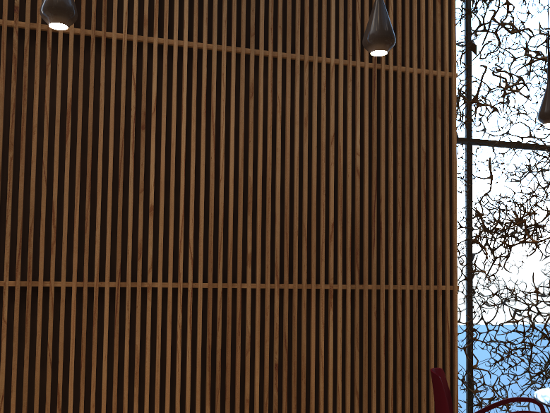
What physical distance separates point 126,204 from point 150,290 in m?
0.69

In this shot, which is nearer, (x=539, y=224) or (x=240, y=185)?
(x=240, y=185)

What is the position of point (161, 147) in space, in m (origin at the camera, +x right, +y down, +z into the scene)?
(-0.89, -0.46, 4.88)

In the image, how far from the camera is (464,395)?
19.6 ft

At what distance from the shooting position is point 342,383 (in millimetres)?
5180

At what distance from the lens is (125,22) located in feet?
16.1

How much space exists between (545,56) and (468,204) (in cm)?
161

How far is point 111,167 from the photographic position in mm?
4753

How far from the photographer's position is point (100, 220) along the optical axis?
4738 mm

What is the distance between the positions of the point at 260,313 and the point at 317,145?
1.49 meters

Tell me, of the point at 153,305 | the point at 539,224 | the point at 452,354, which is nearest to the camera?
the point at 153,305

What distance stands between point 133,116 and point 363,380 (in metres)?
2.85

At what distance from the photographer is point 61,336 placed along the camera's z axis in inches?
178

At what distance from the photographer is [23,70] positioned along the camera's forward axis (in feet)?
15.2

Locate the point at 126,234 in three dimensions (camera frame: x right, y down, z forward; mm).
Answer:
(-1140, 212, 4783)

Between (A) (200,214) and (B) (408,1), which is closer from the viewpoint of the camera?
(A) (200,214)

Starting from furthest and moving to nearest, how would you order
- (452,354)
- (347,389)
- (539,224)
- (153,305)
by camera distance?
(539,224) → (452,354) → (347,389) → (153,305)

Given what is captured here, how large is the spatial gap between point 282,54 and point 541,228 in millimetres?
3055

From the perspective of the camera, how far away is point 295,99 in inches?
208

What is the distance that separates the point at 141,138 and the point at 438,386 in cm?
298

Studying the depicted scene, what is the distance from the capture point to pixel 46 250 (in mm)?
4596

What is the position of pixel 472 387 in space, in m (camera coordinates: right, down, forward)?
(1.86, 1.71, 5.86)

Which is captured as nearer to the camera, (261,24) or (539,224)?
(261,24)
